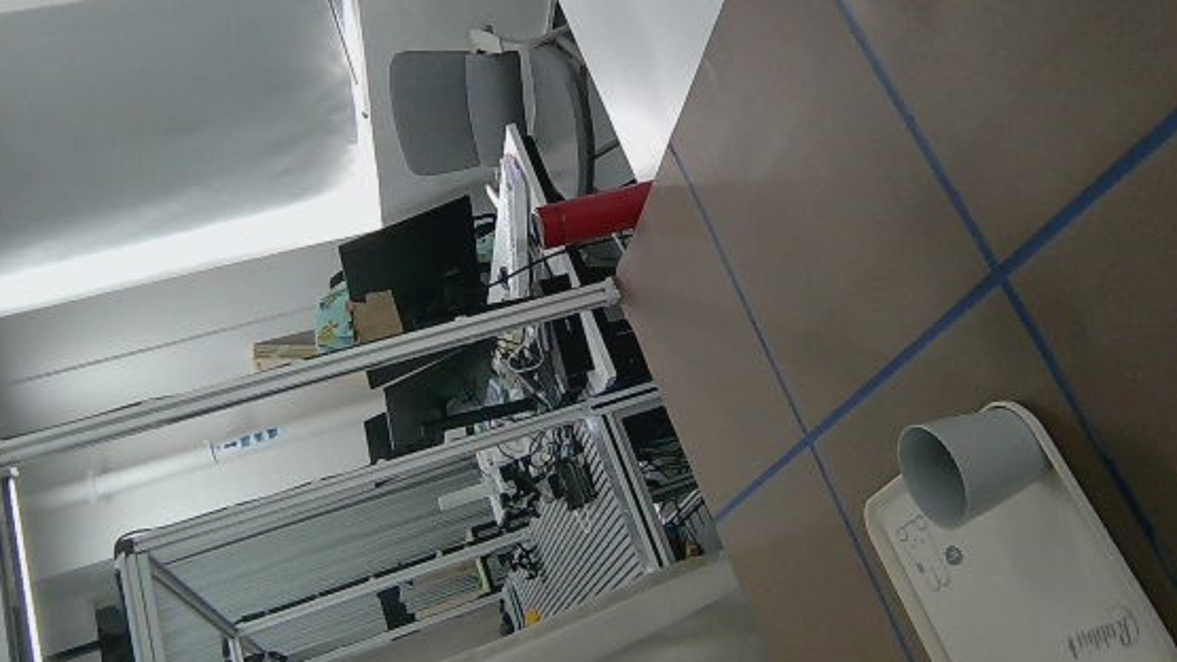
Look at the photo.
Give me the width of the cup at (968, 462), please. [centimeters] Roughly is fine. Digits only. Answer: 7
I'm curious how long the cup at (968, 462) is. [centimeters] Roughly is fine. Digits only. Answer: 10
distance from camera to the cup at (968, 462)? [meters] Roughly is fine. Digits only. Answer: 0.67
